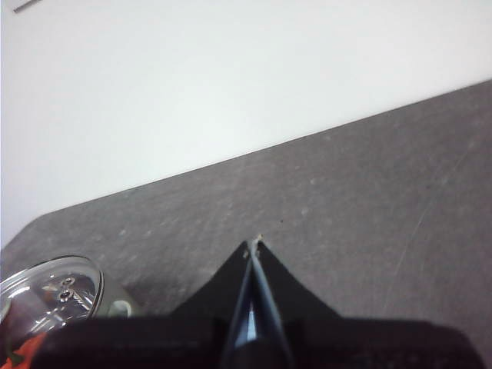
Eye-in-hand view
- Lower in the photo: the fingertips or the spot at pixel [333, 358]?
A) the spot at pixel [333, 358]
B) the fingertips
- A) the spot at pixel [333, 358]
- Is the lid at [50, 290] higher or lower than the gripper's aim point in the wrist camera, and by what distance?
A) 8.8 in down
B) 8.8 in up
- A) 8.8 in down
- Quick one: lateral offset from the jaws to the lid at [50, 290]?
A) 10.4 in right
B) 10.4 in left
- B) 10.4 in left
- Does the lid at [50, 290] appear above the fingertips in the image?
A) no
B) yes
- A) no
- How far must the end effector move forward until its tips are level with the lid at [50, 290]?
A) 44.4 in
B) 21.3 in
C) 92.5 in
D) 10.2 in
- D) 10.2 in
